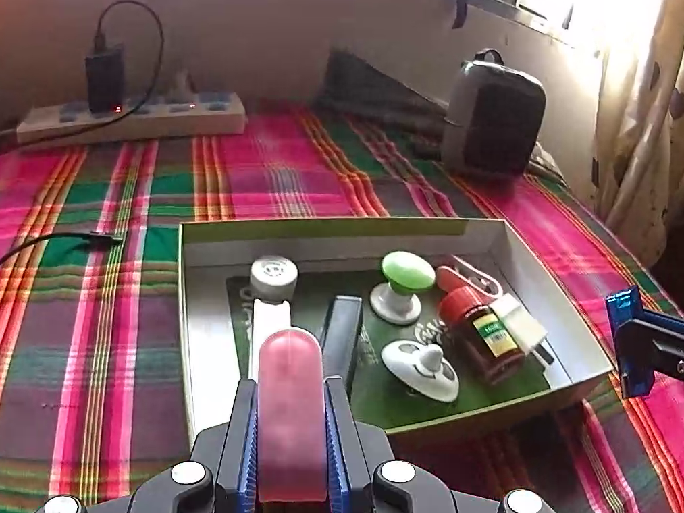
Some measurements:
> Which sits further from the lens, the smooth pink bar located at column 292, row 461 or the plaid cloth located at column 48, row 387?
The plaid cloth lies farther out.
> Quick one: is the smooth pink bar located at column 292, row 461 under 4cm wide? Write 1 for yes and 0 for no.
1
